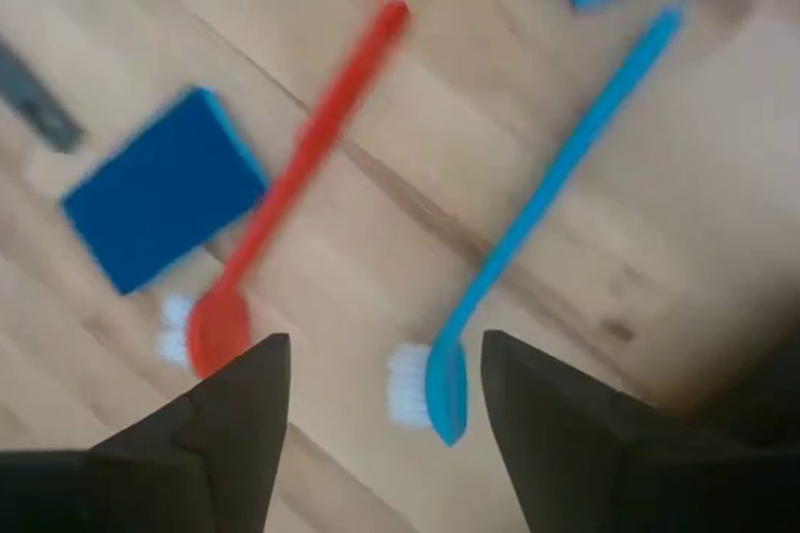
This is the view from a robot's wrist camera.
The correct sideways move for the gripper to line up with the blue brush at (542, 200) is to the right.
For the blue brush at (542, 200) to get to the red brush at (289, 187), it must be dragged across the image to the left.
